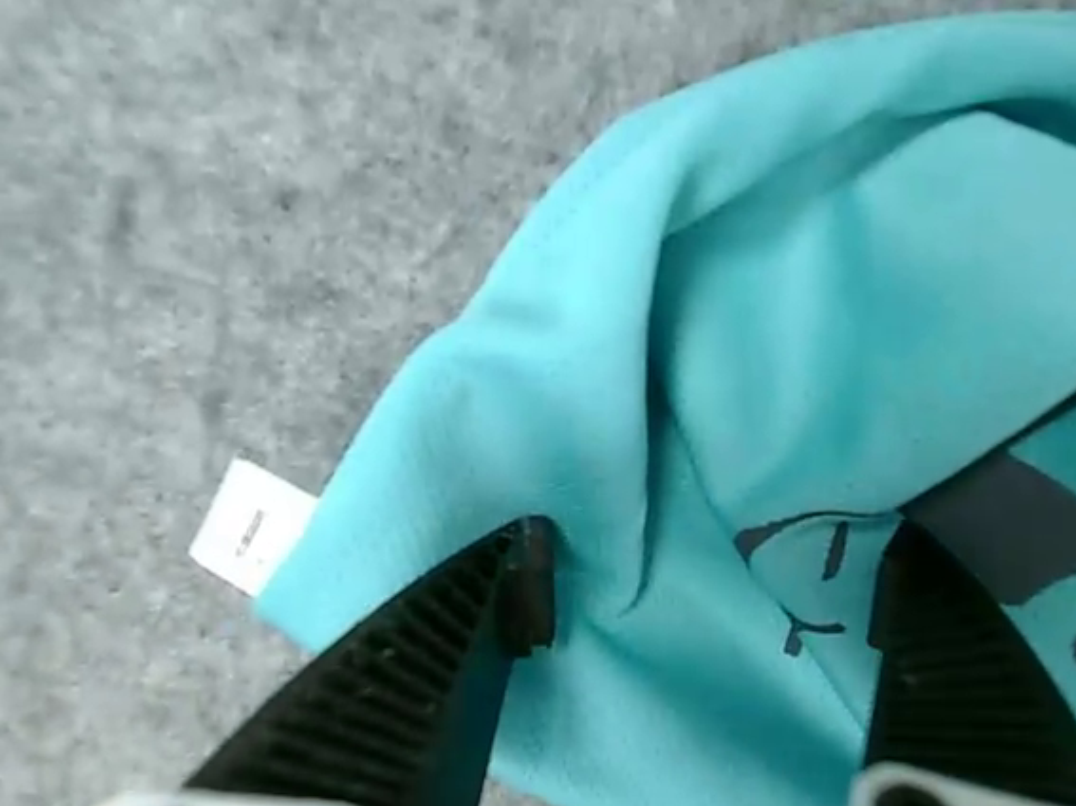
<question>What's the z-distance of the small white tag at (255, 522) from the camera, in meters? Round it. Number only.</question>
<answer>0.13</answer>
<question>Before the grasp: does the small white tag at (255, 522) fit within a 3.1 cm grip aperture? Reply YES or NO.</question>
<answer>YES</answer>
